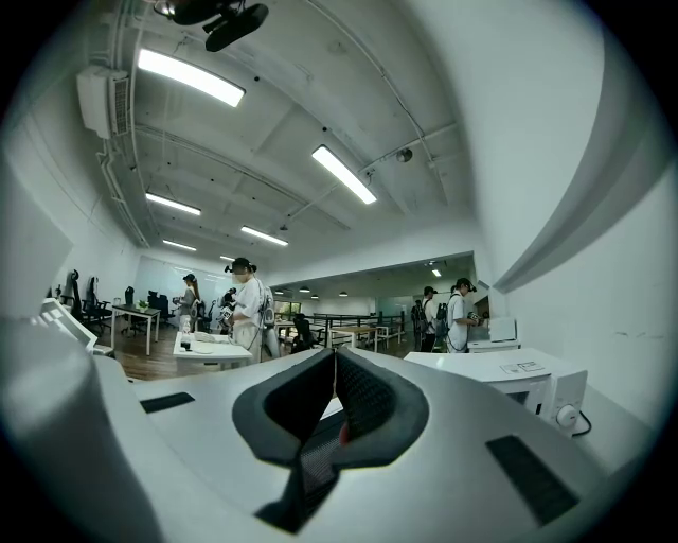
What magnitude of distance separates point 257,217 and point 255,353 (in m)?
3.865

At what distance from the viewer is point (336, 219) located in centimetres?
375.0

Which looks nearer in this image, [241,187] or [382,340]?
[241,187]

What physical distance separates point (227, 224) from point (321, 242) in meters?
3.133

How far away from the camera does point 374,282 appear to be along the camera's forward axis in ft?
16.728

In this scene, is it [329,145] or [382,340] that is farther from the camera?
[382,340]

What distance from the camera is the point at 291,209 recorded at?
12.206ft

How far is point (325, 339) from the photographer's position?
12.288 feet

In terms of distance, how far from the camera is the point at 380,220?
353.3 cm

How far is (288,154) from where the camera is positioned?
210.7cm

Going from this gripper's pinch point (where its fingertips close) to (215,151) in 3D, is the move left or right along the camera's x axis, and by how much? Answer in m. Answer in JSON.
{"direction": "left", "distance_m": 1.963}

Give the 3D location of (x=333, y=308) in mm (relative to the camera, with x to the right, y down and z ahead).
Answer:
(-141, 1391, 5504)

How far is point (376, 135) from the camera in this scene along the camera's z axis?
1.680 meters

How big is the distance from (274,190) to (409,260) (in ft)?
10.157

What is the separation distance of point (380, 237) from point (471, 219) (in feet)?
6.010

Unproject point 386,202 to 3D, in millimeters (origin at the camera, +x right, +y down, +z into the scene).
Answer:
(972, -1318, 2973)

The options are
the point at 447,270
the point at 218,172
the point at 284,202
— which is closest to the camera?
the point at 218,172

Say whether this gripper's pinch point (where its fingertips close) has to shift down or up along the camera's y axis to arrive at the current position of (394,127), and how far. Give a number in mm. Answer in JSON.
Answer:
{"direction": "up", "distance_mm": 1787}

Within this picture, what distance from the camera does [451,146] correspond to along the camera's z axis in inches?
57.10

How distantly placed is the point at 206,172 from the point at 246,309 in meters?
3.098

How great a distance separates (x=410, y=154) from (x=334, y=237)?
3.112 metres

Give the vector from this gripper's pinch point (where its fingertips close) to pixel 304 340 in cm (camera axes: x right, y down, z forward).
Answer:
(-71.3, 155.0, 321.5)

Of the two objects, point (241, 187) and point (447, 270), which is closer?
point (241, 187)

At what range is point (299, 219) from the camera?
3957mm

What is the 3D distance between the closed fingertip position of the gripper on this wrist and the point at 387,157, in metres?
2.218

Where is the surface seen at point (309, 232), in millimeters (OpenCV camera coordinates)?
(-826, -1077, 4736)

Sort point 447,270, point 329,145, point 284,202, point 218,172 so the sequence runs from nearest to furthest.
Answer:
point 329,145
point 218,172
point 284,202
point 447,270
